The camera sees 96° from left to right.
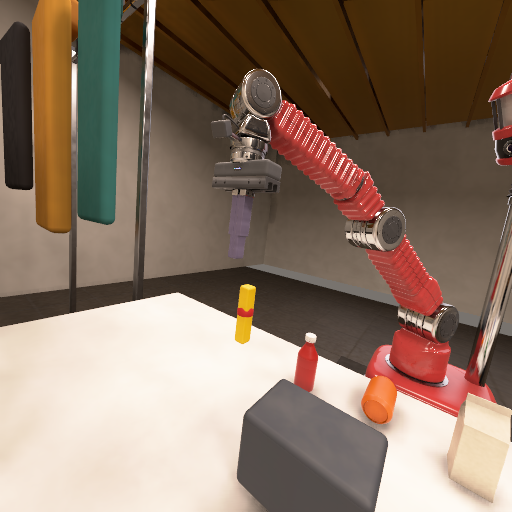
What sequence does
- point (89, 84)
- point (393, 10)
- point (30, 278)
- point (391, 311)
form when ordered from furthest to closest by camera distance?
1. point (391, 311)
2. point (30, 278)
3. point (393, 10)
4. point (89, 84)

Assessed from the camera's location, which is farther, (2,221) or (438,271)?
(438,271)

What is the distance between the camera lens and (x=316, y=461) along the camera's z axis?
281 millimetres

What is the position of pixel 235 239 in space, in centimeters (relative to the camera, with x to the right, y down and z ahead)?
(-3.9, -3.1, 43.5)

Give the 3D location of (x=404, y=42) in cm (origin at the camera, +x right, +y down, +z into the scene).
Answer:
(179.1, -257.5, 279.0)

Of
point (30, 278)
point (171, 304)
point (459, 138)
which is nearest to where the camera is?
point (171, 304)

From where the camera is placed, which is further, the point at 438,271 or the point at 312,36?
the point at 438,271

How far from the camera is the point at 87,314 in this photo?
0.90 m

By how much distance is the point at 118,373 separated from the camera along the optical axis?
0.60 meters

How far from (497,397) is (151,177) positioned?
514.4cm

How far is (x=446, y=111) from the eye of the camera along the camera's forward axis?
413.3 cm

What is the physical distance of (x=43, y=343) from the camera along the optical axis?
0.69 metres

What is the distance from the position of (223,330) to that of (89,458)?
53.4cm

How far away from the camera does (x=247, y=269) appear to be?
20.393 ft

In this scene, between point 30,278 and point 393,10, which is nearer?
point 393,10

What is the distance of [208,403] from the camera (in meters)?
0.54

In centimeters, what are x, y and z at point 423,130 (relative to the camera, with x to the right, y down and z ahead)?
(338.9, -253.9, 468.1)

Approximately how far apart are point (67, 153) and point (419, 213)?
5.75 meters

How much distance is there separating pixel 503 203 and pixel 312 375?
18.615 feet

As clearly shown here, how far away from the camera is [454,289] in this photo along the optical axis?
458.2 centimetres

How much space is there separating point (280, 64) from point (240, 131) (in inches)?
158.45

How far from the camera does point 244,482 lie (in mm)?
343

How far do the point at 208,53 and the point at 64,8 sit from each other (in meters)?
2.64
